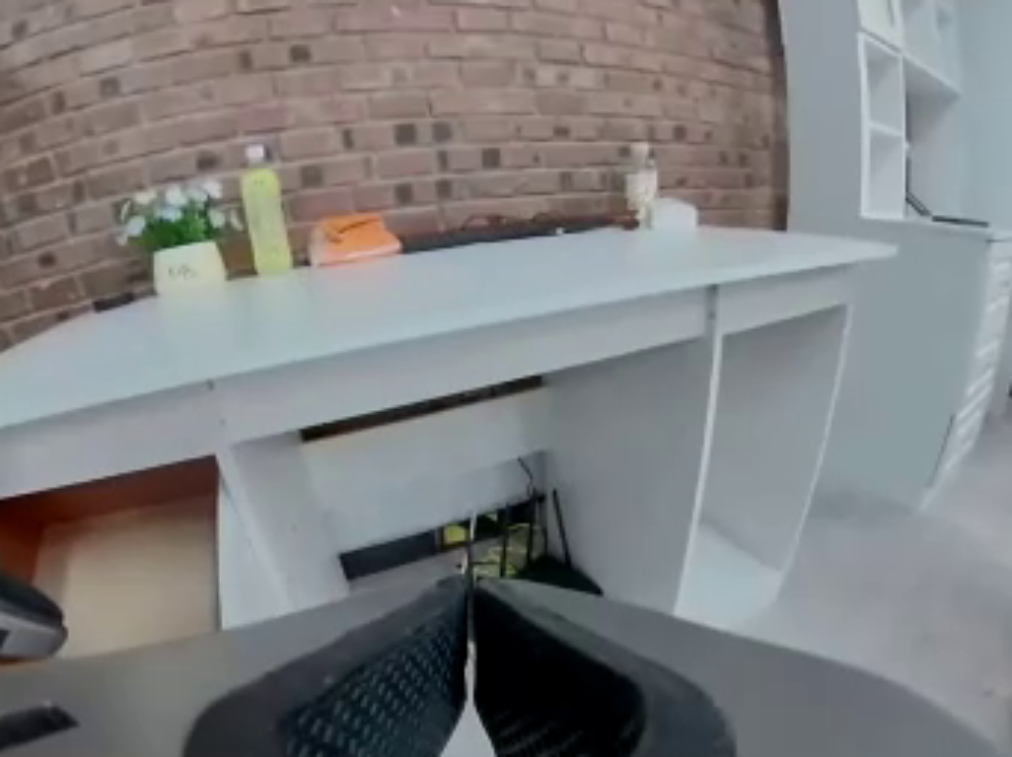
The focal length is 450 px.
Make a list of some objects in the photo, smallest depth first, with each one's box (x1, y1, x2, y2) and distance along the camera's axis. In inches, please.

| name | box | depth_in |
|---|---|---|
| white flower pot | [154, 242, 228, 296] | 26.4 |
| yellow-green bottle | [240, 145, 293, 275] | 26.8 |
| clear bottle | [624, 142, 660, 228] | 35.8 |

